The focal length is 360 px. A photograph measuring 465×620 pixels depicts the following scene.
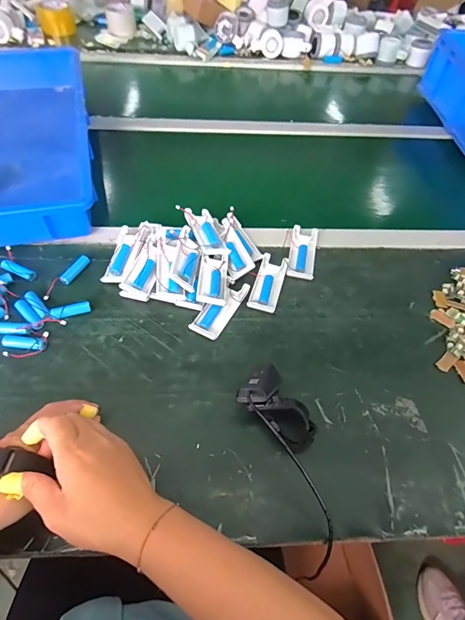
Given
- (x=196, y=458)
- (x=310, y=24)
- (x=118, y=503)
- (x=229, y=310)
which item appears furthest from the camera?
(x=310, y=24)

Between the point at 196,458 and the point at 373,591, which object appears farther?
the point at 373,591

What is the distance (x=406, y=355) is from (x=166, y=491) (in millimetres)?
344

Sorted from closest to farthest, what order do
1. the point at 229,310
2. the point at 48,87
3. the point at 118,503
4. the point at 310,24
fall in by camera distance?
the point at 118,503 → the point at 229,310 → the point at 48,87 → the point at 310,24

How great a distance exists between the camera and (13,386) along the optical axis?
0.405m

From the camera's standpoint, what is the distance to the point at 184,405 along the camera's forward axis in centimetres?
40.9

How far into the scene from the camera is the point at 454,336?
0.486m

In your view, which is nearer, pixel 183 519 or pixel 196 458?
pixel 183 519

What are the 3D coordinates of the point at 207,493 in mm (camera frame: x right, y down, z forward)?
(-26, 188, 354)

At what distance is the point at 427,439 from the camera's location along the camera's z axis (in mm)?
405

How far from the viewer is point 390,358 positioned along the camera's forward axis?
468 millimetres

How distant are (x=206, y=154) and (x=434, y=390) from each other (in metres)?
1.215

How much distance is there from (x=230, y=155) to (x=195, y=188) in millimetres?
183

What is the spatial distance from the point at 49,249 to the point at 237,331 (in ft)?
1.022

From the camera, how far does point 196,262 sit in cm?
50.6

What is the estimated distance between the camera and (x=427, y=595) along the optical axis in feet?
2.844

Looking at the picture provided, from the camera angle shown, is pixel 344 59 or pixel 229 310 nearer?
pixel 229 310

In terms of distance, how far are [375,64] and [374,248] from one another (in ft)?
2.370

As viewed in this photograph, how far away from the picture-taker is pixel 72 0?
105.4 centimetres

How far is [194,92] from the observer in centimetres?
108.1

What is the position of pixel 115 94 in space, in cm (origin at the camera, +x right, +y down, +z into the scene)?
(-33.0, -60.6, 103.1)

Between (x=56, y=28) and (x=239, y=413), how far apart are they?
1.148 m

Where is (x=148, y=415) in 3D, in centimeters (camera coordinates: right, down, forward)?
(-9.6, 12.2, 39.9)
